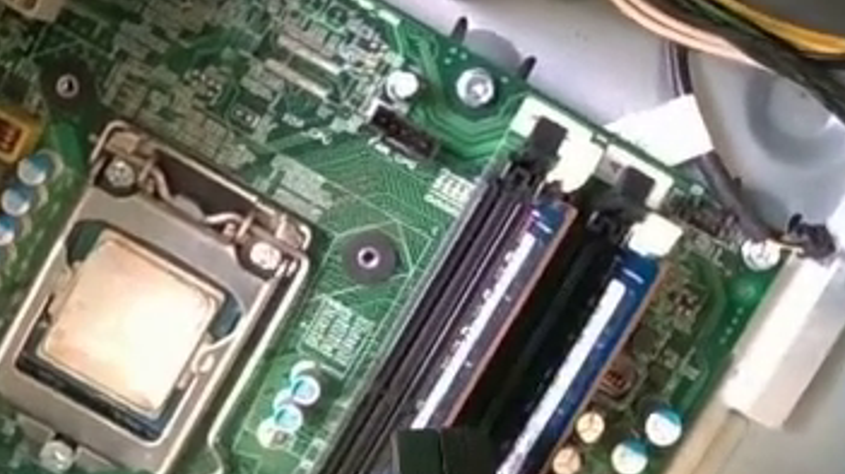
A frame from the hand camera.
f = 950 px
<question>What width must the gripper clear to close on the processor socket seen at column 160, row 297?
a. 5 cm b. 3 cm c. 2 cm</question>
<answer>a</answer>
<question>i need the depth for the processor socket seen at column 160, row 297
a. 20 cm b. 29 cm</question>
<answer>a</answer>
